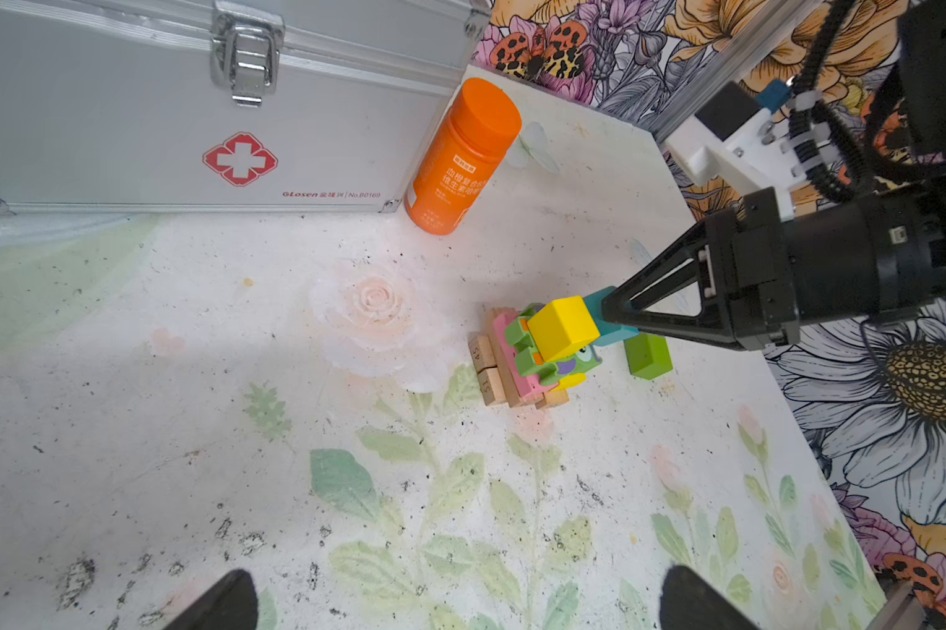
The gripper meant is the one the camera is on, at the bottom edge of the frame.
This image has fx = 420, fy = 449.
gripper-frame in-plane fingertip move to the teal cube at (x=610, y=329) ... Right 10.7 cm, down 2.7 cm.
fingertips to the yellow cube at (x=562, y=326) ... 19.9 cm.
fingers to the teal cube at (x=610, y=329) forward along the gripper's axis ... 20.6 cm.
